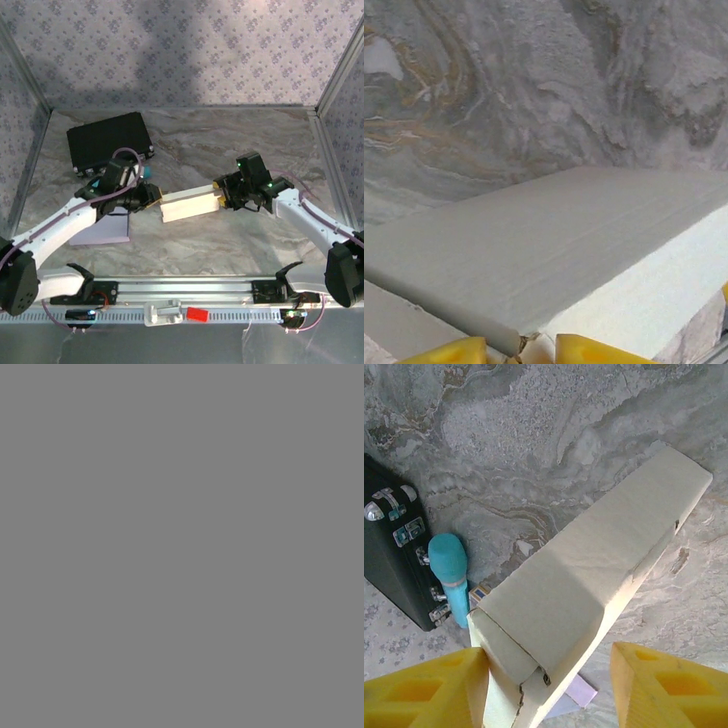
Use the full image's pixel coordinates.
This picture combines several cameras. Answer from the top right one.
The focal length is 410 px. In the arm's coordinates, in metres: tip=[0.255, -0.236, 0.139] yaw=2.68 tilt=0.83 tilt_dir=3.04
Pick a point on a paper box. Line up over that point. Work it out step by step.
Paper box: pixel (570, 256)
Where the gripper would land: (463, 328)
Error right in the image ≈ 0.046 m
Error up in the image ≈ 0.008 m
Image right, in the arm's axes = (cos(yaw), sin(yaw)) = (cos(2.68), sin(2.68)) = (-0.895, 0.445)
Image up, in the arm's axes = (-sin(yaw), cos(yaw)) = (-0.445, -0.895)
Move = error right * image right + error up * image up = 0.046 * (-0.895, 0.445) + 0.008 * (-0.445, -0.895) = (-0.045, 0.013) m
New position = tip + move = (0.255, -0.236) + (-0.045, 0.013) = (0.210, -0.223) m
Distance to move = sqrt((-0.045)^2 + 0.013^2) = 0.047 m
Lined up to begin with (within 0.02 m)? 0.047 >= 0.02, so no
